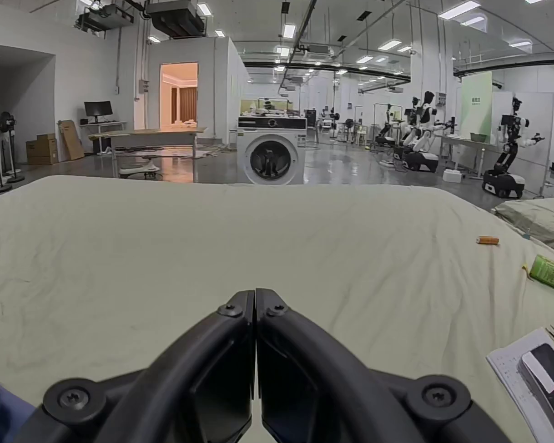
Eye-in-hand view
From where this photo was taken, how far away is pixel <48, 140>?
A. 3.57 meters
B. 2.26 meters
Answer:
A
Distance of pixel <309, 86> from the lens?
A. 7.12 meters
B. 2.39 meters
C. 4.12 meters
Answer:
A
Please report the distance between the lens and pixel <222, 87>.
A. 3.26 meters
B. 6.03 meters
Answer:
B
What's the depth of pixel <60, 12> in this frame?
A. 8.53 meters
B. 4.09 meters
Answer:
B
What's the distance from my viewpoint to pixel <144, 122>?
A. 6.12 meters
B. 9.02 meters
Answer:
A
